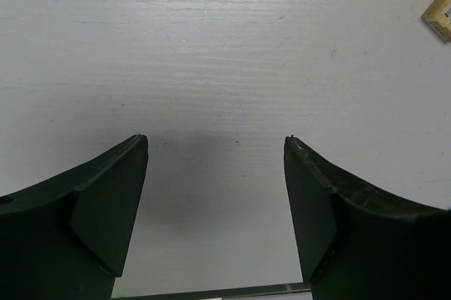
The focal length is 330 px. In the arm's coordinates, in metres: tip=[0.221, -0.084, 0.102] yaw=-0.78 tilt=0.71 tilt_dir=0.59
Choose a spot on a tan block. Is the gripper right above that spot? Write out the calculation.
Tan block: pixel (449, 17)
Where the gripper would land: (197, 106)
Gap right in the image ≈ 0.185 m
Gap up in the image ≈ 0.063 m
Image right, in the arm's axes = (cos(yaw), sin(yaw)) = (cos(-0.78), sin(-0.78)) = (0.711, -0.703)
Image up, in the arm's axes = (-sin(yaw), cos(yaw)) = (0.703, 0.711)
Move = gap right × image right + gap up × image up = 0.185 × (0.711, -0.703) + 0.063 × (0.703, 0.711) = (0.176, -0.085) m
Target = tip + move = (0.221, -0.084) + (0.176, -0.085) = (0.397, -0.169) m
Length of the move = √(0.176² + (-0.085)²) = 0.195 m
Lined up (within 0.02 m)? 0.195 ≥ 0.02, so no
